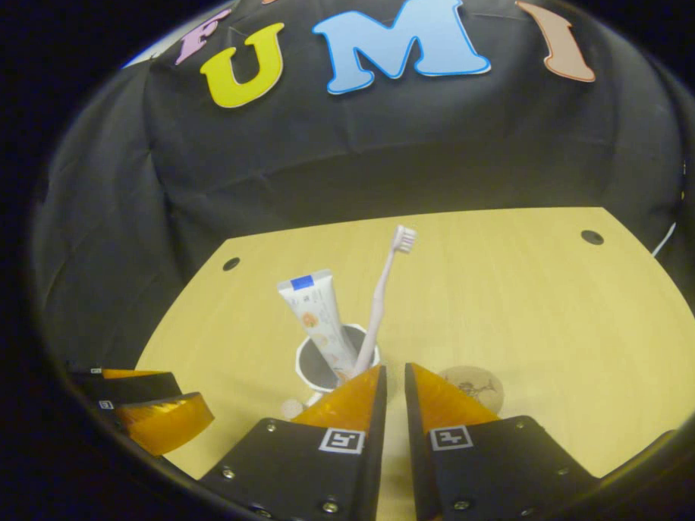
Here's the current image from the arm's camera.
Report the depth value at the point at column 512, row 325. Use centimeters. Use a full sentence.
The z-distance from the camera to the point at column 512, row 325 is 24.6 cm.
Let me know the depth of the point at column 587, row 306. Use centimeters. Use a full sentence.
From the lens, the point at column 587, row 306 is about 20.8 cm away.
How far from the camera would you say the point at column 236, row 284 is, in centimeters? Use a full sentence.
Looking through the camera, the point at column 236, row 284 is about 50.8 cm away.
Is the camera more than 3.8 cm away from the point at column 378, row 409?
Yes.
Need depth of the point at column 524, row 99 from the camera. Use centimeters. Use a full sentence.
Along the camera's viewing axis, the point at column 524, row 99 is 28.8 cm out.
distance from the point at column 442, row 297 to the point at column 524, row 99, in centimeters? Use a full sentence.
Measured point to point, the point at column 442, row 297 and the point at column 524, row 99 are 48.8 cm apart.
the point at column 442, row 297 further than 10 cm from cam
Yes.
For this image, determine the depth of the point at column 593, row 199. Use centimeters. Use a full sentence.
The camera's distance to the point at column 593, row 199 comes out to 37.4 cm.
